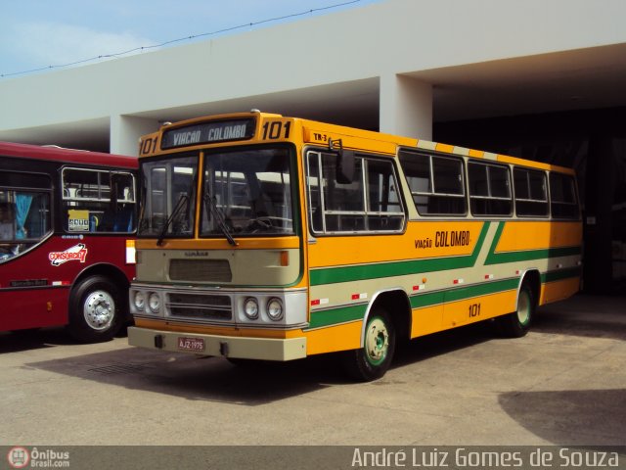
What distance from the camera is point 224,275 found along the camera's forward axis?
6.99 m

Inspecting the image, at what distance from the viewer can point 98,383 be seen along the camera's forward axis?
25.3 ft

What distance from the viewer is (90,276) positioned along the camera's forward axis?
10.5 meters

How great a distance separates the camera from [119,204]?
1082cm

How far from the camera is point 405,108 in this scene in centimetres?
1370

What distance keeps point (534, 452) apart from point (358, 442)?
1.33m

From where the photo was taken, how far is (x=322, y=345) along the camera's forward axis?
6.95m

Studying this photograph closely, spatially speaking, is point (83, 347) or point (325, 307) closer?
point (325, 307)

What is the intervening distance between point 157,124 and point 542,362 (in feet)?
45.6

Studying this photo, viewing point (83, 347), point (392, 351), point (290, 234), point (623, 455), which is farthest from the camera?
point (83, 347)

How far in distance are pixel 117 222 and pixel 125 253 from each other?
48cm

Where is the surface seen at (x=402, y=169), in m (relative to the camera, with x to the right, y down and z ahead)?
(1.03, -0.75, 8.14)

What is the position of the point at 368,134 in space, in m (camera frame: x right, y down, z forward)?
(0.60, -1.09, 7.68)

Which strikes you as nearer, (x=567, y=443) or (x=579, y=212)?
(x=567, y=443)

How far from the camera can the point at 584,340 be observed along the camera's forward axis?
35.2 ft

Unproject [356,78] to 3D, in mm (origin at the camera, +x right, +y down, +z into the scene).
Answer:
(875, -3135, 14148)

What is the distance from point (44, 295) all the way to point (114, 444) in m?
4.89

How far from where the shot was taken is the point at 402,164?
8164 millimetres

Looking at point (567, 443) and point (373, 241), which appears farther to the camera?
point (373, 241)

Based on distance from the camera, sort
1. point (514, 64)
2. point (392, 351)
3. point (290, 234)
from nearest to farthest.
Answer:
point (290, 234) < point (392, 351) < point (514, 64)

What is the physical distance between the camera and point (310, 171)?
6898mm

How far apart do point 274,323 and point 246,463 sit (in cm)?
181

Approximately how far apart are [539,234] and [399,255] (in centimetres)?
437
